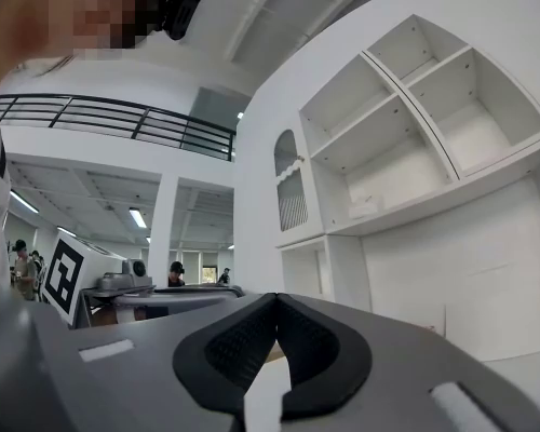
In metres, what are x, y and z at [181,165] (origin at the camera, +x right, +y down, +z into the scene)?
(-1.158, -0.646, 1.950)

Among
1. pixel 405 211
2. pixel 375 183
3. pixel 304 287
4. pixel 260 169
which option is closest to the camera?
pixel 405 211

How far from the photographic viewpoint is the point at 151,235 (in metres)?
1.55

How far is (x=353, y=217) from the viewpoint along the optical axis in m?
0.46

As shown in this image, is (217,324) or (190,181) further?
(190,181)

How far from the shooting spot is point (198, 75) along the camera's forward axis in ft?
8.90

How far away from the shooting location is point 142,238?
4.83 meters

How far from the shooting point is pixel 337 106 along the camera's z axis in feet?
2.24

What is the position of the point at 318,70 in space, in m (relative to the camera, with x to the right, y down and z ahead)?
(0.367, -1.140, 0.981)

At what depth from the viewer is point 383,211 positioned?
1.218 ft

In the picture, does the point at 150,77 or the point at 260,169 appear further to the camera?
the point at 150,77

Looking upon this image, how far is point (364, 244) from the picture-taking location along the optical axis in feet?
2.05

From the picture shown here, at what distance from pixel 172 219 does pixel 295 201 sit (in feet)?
5.28

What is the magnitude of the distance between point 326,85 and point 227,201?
2.60 m

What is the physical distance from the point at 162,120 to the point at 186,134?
0.47m

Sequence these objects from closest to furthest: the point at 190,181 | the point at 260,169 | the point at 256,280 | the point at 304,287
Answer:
1. the point at 304,287
2. the point at 256,280
3. the point at 260,169
4. the point at 190,181

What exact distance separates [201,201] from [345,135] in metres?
2.80

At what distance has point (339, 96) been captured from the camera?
0.63 meters

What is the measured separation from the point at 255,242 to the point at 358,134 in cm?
123.1

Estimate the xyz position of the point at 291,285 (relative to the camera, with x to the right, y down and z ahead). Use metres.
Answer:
(0.093, 0.315, 0.704)

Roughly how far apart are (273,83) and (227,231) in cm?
391.9

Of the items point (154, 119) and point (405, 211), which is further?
point (154, 119)

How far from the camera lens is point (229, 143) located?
2683 mm
